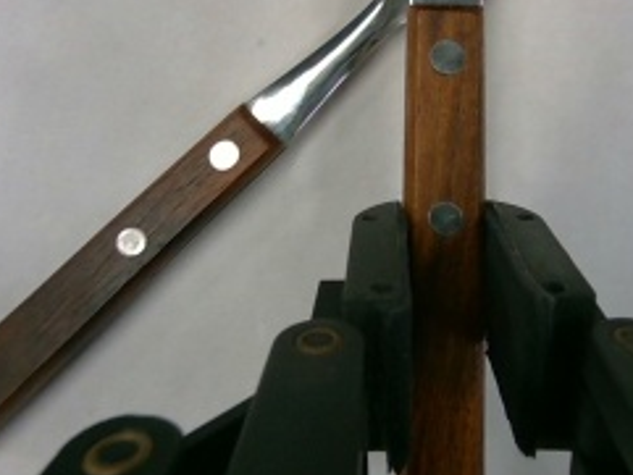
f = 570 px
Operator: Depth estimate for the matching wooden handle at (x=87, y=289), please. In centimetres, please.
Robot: 12.8 cm.
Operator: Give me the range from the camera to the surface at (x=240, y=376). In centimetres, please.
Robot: 13.5 cm.
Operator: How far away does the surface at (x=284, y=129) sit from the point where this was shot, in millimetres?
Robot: 126 mm.
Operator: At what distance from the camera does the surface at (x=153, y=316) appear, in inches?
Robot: 5.4 in.
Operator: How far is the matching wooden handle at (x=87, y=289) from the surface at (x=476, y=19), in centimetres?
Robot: 9.6 cm.
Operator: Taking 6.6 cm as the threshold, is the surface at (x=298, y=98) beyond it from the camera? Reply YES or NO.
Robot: YES.
